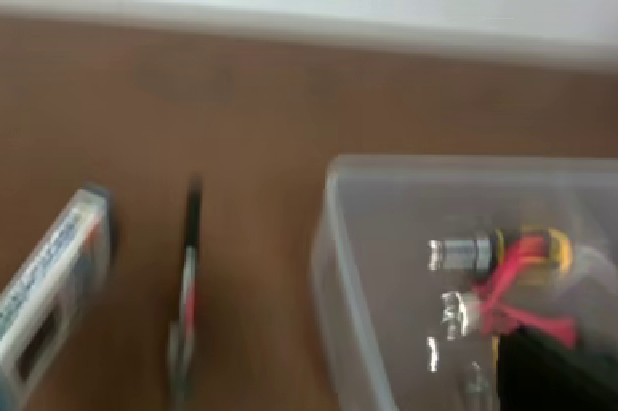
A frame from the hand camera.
Input: What is the projected distance from the fingertips to the box @ (36, 306) along the approach direction, in centimeters?
Output: approx. 15.6 cm
Input: By how much, and which way, is the container @ (351, 314) off to the side of the gripper, in centimeters?
Output: 6.4 cm to the right
Input: How far forward along the gripper's axis does the container @ (351, 314) sit relative to the gripper's fingertips, in centimeters?
Output: approx. 15.8 cm
Input: which way to nudge the arm for the box @ (36, 306), left or right
Output: left
